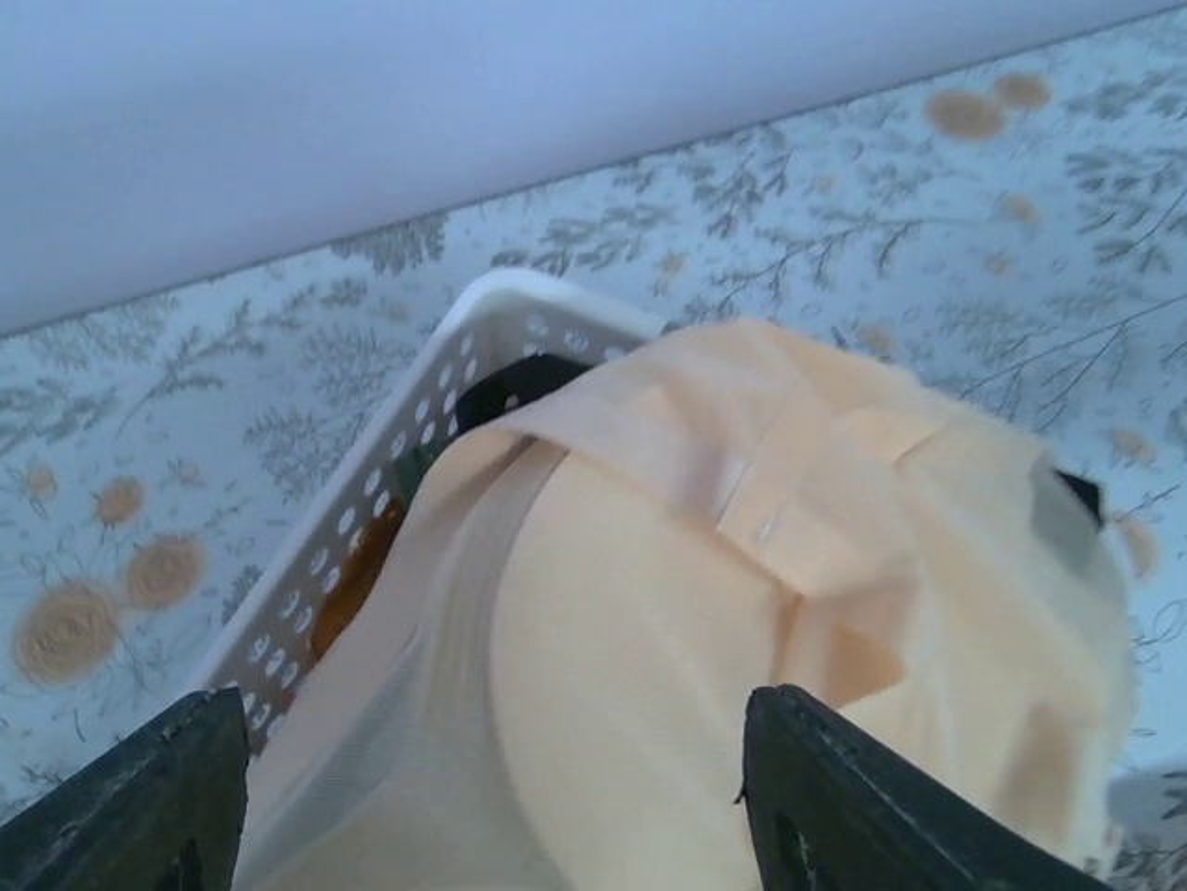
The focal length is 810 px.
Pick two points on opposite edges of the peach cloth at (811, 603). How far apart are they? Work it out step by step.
Physical size ≈ 18.2 cm
Edges: (364, 609), (1125, 600)
Apparent size = √((1125 - 364)² + (609 - 600)²) = 761 px
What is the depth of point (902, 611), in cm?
16.8
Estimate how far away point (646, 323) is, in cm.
26.0
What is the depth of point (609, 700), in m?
0.152
